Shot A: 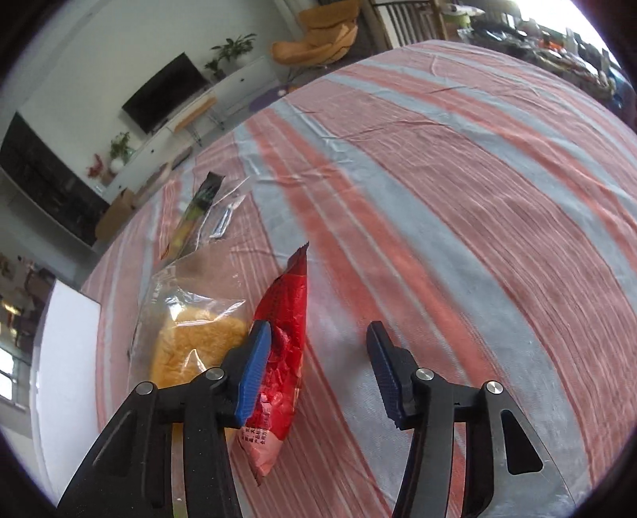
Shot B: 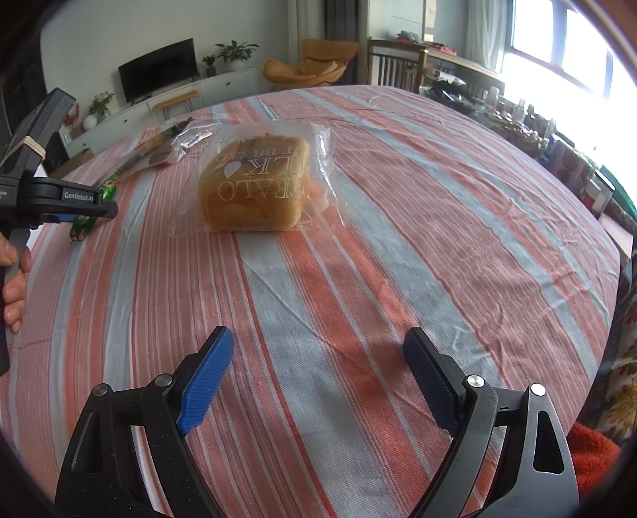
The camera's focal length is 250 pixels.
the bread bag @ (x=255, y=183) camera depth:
14 centimeters
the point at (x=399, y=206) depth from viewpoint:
18 centimeters
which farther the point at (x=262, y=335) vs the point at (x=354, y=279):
the point at (x=354, y=279)
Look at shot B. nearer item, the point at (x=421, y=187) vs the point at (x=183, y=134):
the point at (x=421, y=187)
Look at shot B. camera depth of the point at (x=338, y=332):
12 centimeters
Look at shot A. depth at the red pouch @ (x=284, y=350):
11 centimeters
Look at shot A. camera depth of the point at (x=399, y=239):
14 centimeters
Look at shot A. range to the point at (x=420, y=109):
20 centimeters
